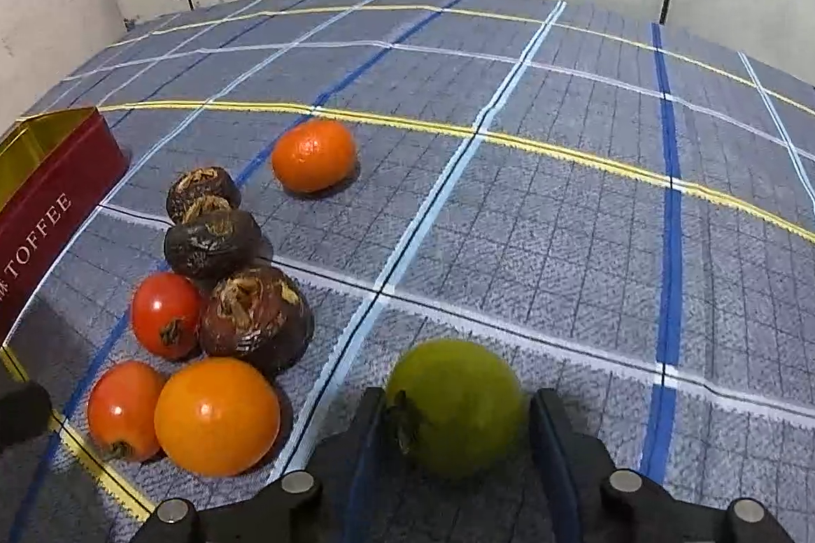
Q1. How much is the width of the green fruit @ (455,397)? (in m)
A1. Looks like 0.031m.

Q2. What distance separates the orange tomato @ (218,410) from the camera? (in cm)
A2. Depth: 9.7cm.

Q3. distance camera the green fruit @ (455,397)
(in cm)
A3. The camera is 9.6cm from the green fruit @ (455,397).

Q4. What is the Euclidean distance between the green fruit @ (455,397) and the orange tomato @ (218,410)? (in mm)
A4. approx 62mm

